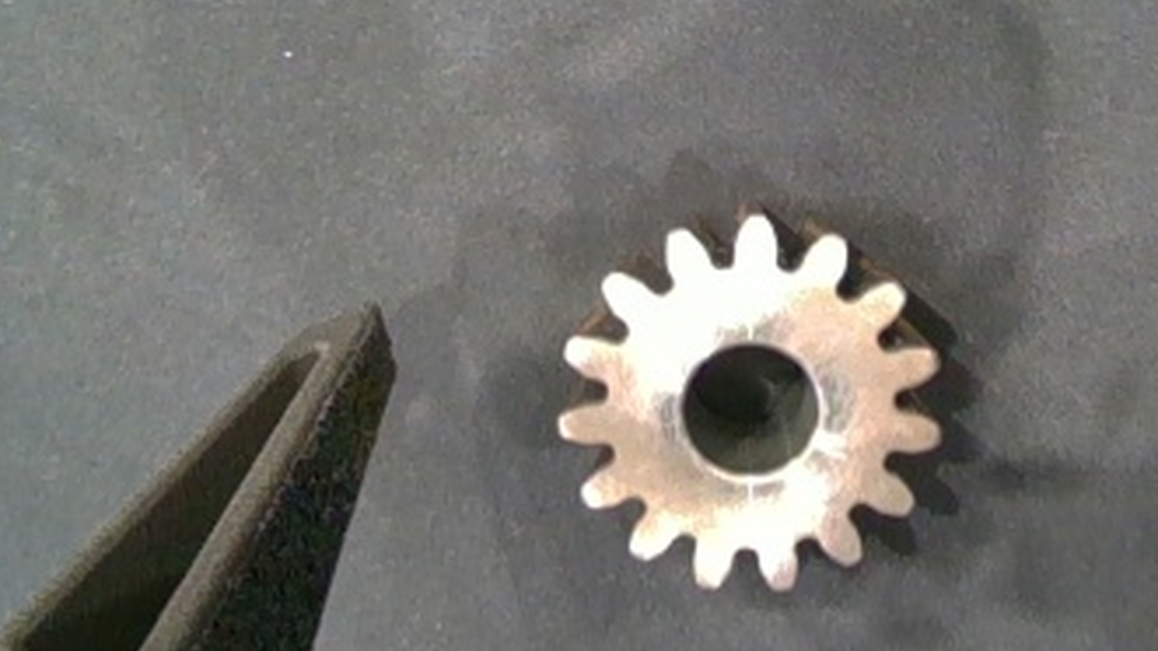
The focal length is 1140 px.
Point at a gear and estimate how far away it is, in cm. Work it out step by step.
Pixel: (708, 453)
Endpoints: (744, 546), (760, 213)
Size in the image = sqrt((760 - 744)**2 + (546 - 213)**2) = 333 px
Physical size ~ 3.6 cm
Distance = focal length * physical size / size in the image = 1140 * 3.6 / 333 = 12.3 cm
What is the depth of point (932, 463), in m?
0.155
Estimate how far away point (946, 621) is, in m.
0.160
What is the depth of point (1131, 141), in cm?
14.6
